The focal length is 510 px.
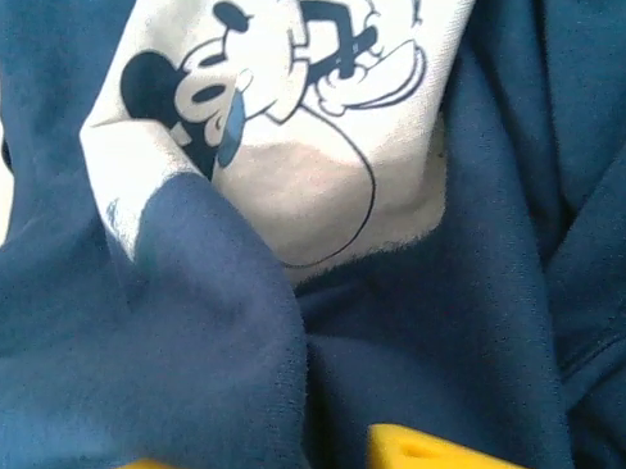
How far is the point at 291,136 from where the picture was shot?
14.7 centimetres

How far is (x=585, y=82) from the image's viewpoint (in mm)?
116

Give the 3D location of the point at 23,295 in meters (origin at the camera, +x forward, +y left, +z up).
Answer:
(0.170, 0.100, -0.021)

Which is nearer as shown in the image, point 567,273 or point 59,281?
point 567,273

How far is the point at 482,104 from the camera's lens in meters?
0.130

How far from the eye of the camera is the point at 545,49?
4.91 inches

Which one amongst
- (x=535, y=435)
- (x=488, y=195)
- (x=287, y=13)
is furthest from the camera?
(x=287, y=13)

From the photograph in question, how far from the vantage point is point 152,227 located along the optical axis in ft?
0.464

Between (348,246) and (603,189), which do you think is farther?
(348,246)

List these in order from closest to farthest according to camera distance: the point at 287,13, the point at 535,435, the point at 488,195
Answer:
the point at 535,435
the point at 488,195
the point at 287,13

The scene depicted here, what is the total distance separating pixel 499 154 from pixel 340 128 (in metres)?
0.042

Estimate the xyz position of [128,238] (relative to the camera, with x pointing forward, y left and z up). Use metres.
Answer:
(0.153, 0.056, -0.001)

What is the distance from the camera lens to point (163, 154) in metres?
0.159

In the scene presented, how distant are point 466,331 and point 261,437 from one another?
0.071 metres

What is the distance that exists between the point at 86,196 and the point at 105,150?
0.034 m

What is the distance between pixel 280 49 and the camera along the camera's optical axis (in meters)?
0.153

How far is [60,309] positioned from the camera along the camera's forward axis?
0.547ft

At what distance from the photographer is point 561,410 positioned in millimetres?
107

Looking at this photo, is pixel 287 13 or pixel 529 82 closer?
pixel 529 82

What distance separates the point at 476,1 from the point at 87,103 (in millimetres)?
162

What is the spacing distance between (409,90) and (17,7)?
193 millimetres

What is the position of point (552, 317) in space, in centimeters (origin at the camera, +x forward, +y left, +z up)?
(12.1, -5.7, -2.0)
